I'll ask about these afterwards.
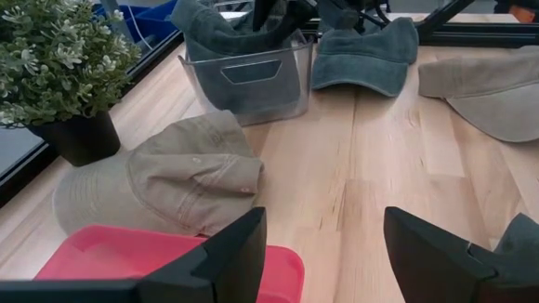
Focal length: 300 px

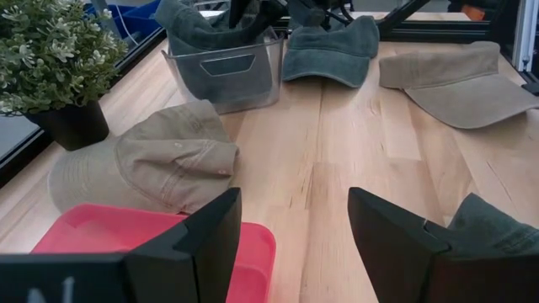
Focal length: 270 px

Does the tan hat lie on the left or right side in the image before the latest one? right
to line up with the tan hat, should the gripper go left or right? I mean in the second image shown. right
